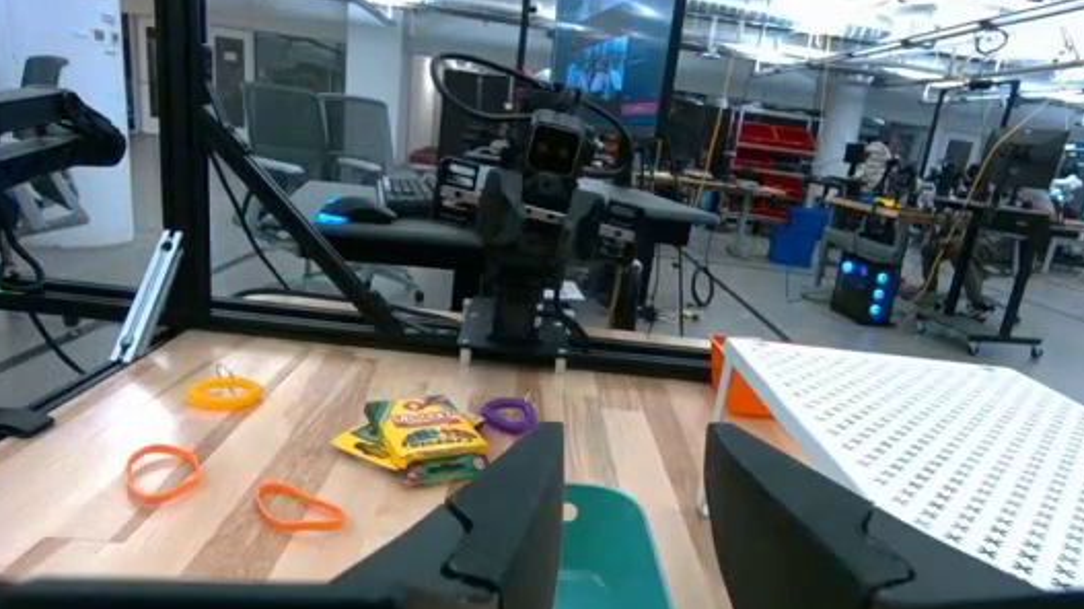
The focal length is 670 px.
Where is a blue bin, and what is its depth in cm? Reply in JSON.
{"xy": [799, 237], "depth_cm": 535.5}
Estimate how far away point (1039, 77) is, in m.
4.850
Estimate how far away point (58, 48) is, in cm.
308.3
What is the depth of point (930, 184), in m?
4.907
